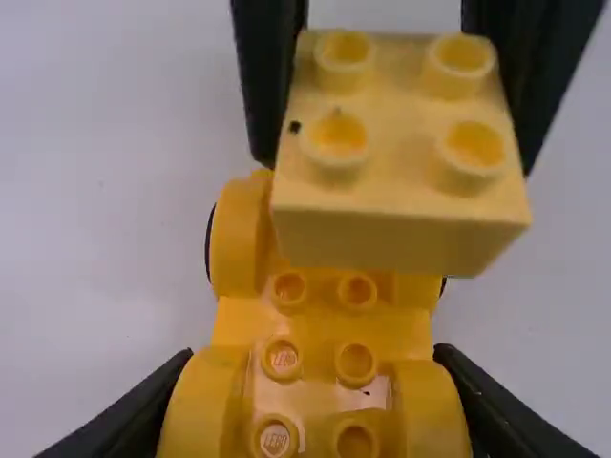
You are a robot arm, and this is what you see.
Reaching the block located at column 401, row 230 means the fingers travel 1 centimetre right, 5 centimetres up and 2 centimetres back.
